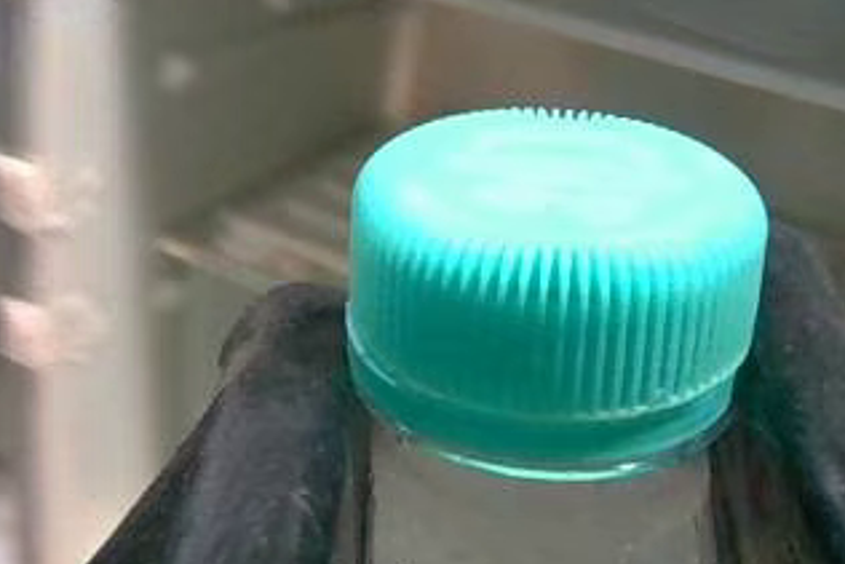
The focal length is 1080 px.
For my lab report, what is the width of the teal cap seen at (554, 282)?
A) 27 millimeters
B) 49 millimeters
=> A
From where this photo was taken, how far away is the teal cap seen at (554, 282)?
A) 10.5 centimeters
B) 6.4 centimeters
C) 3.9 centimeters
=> B
